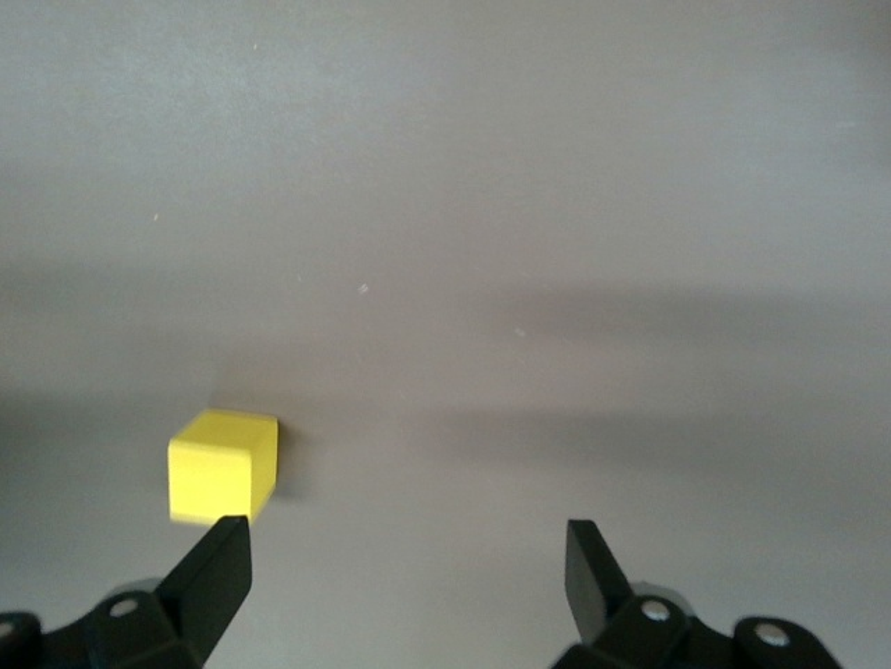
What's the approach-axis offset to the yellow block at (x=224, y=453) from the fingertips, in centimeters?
approximately 14.4 centimeters
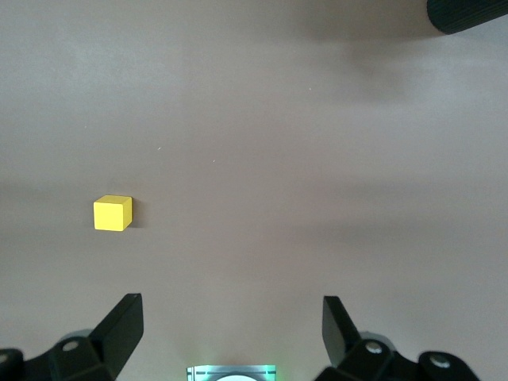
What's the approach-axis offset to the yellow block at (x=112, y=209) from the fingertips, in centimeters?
approximately 36.1 centimeters
